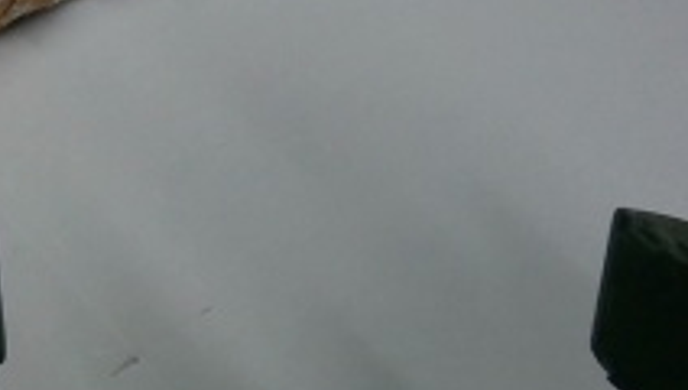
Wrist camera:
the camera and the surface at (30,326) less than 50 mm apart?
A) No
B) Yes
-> A) No
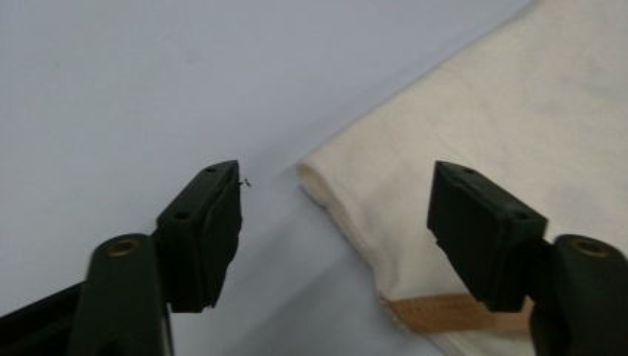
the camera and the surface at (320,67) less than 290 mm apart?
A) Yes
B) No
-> A) Yes
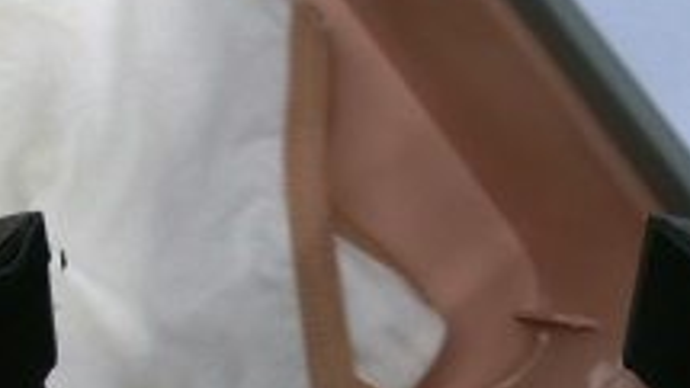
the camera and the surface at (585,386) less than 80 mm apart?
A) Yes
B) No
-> B) No
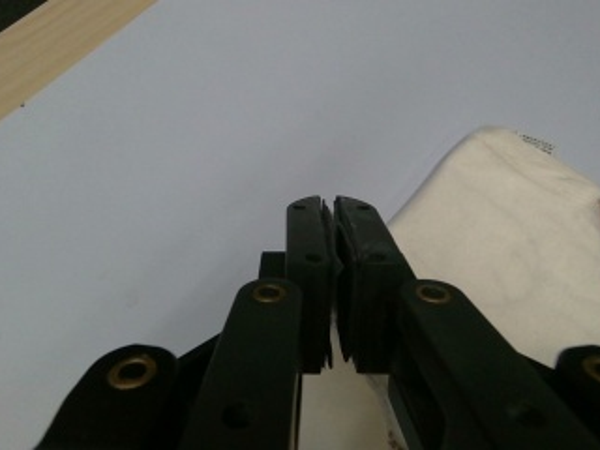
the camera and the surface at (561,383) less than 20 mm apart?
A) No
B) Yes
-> A) No
